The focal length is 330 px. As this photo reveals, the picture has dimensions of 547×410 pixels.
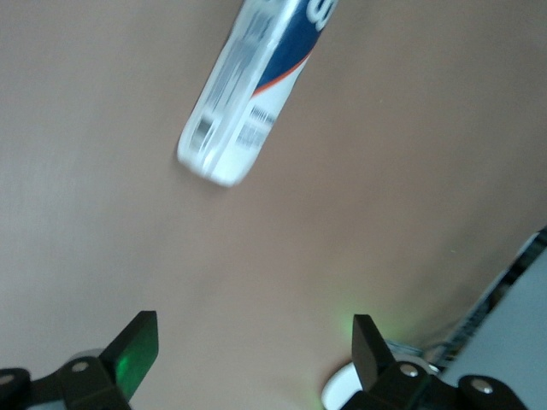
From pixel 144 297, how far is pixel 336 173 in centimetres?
29.0

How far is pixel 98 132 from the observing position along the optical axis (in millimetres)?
320

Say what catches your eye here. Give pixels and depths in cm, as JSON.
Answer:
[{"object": "can", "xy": [257, 89], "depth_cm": 28.4}]

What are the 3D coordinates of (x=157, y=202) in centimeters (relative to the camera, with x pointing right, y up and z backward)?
(-13.2, 0.6, -36.8)

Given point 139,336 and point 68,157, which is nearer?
point 139,336

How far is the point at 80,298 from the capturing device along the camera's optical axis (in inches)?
15.00

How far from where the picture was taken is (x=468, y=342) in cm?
66.2

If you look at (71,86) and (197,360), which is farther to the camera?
(197,360)

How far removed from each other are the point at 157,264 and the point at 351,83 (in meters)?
0.316

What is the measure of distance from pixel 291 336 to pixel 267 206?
238 mm

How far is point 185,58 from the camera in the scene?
319mm

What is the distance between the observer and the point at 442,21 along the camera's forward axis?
0.397m

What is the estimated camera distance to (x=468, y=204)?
0.550m

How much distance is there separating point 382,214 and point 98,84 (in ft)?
1.289

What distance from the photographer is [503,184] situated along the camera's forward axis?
22.07 inches

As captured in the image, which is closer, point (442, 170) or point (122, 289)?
point (122, 289)

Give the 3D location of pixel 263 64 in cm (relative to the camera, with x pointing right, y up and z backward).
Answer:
(-1.1, 12.1, -27.8)

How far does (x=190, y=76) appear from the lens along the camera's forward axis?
32.8cm
